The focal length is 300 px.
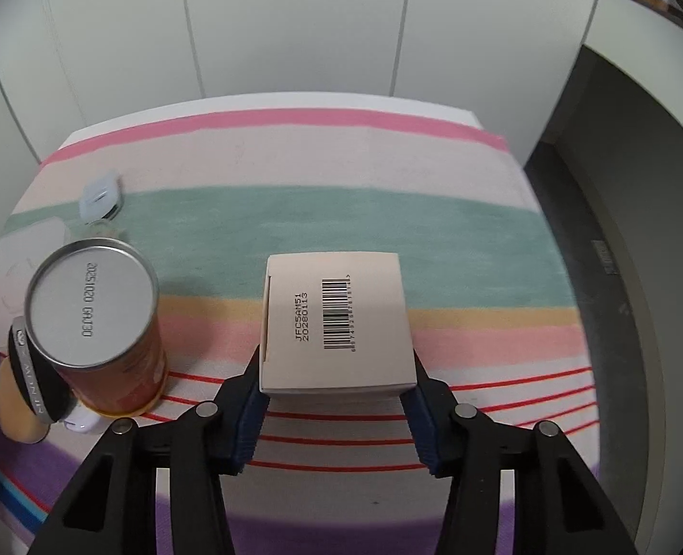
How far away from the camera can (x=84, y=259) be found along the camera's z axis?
7.5 centimetres

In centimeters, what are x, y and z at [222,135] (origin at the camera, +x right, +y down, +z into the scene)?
(-10.0, -12.1, 21.5)

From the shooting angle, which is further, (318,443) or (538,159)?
(538,159)

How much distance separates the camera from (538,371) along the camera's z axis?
0.433 ft

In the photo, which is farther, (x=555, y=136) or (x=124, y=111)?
(x=555, y=136)

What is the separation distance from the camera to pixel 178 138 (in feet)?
0.702

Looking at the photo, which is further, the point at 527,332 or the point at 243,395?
the point at 527,332

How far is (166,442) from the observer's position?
0.063 m

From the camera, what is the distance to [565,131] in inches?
39.87

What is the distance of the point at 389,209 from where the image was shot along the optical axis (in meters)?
0.180

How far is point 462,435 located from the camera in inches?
2.71

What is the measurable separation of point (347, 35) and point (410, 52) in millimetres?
138

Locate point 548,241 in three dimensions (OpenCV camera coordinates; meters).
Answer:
(0.154, -0.027, 0.180)

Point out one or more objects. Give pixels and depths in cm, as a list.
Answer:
- can [106,339]: 6.7 cm
- striped table [331,214]: 17.5 cm

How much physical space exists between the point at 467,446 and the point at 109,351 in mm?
104

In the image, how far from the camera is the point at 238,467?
0.063 m

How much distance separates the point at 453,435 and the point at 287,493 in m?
0.078

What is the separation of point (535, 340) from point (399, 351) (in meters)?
0.105
